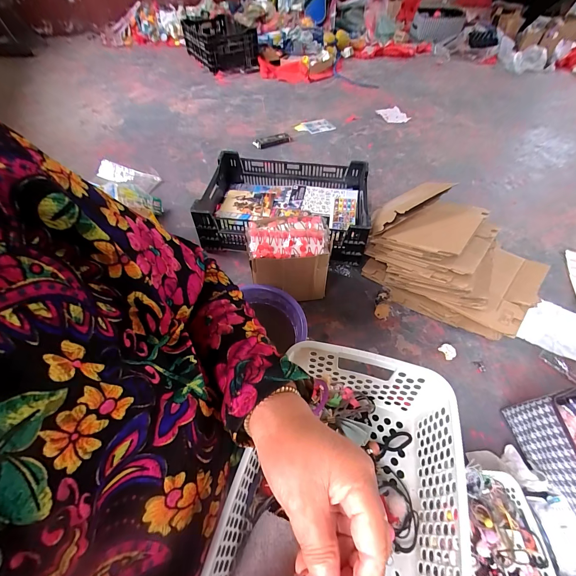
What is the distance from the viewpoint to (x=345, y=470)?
181 millimetres

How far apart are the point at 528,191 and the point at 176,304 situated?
1719 mm

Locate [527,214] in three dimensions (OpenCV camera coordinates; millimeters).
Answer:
(1043, -319, 1267)

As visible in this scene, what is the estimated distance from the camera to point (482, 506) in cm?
57.5

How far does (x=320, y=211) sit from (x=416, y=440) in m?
0.957

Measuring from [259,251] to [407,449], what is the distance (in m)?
0.578

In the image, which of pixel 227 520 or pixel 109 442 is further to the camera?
pixel 227 520

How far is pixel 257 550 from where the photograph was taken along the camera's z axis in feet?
0.889

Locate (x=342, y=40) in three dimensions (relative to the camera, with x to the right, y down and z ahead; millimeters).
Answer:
(416, -1886, 2218)

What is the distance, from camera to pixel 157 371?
215 mm

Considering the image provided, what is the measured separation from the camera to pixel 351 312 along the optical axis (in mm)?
931

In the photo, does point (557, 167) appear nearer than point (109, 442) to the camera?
No

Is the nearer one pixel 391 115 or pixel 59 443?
pixel 59 443

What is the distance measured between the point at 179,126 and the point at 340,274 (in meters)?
1.532

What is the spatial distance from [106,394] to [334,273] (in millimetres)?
939

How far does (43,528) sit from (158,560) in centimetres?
7.9

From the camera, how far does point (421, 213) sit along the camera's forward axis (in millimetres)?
944

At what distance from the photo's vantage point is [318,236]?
0.834 m

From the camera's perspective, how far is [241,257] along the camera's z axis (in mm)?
1139

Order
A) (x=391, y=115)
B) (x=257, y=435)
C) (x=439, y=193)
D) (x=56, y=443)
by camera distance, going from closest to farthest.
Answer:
1. (x=56, y=443)
2. (x=257, y=435)
3. (x=439, y=193)
4. (x=391, y=115)

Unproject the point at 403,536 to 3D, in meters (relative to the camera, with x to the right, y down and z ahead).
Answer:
(0.118, 0.255, 0.299)

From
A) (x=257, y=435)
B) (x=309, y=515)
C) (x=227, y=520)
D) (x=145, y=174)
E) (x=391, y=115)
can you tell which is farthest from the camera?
(x=391, y=115)

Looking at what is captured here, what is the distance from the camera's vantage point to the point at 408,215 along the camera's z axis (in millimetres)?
940
